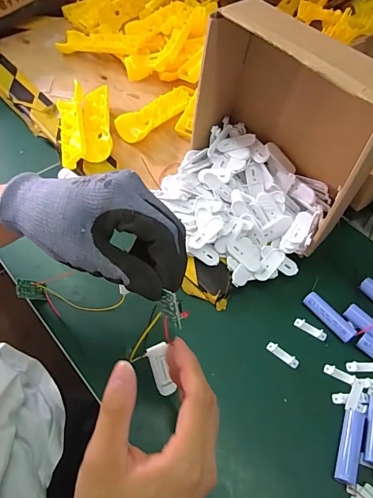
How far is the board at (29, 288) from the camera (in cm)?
43.2
